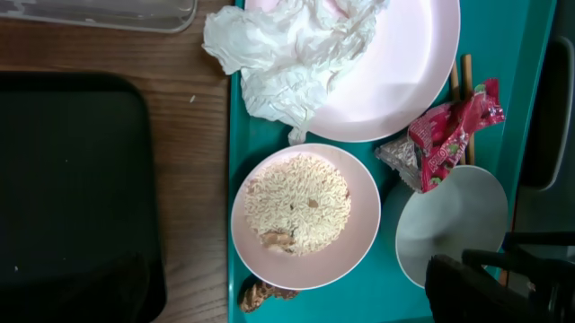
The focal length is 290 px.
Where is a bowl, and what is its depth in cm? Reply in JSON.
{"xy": [296, 273], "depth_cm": 24.7}
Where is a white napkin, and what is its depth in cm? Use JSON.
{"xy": [292, 46], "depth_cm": 22.9}
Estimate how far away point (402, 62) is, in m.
0.263
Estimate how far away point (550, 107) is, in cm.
29.7
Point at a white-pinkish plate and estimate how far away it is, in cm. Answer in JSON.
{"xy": [388, 90], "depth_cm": 26.5}
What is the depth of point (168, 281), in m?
0.262
